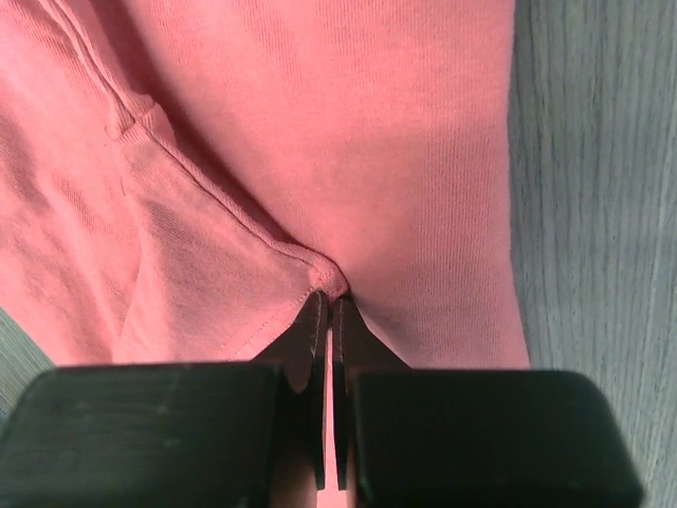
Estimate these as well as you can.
Depth estimate for point (162, 357), please. Reply in plain English.
Answer:
Roughly 16.0 centimeters from the viewpoint.
Which is more close to camera, point (178, 315) or point (327, 177)? Reply in plain English.
Answer:
The closer one is point (327, 177).
Relative to the camera, is point (534, 161) farther off than point (124, 314)?
Answer:
no
How far would I have to move to get from point (124, 314) to point (160, 230) in a straight line? Reply in plain English.
Answer:
My estimate is 5.3 centimeters.
Point (160, 230): more than 20 centimeters from the lens or not?
Answer:
no
What's the depth of point (272, 35) in this frame? Reply in plain English.
Answer:
About 10.0 centimeters from the camera.
From point (272, 35), how far is point (534, 161)? Reply in plain English.
Answer:
Around 8.0 centimeters.
distance point (162, 357) and point (178, 315)
Reply in plain English.
Answer:
Close to 2.4 centimeters.
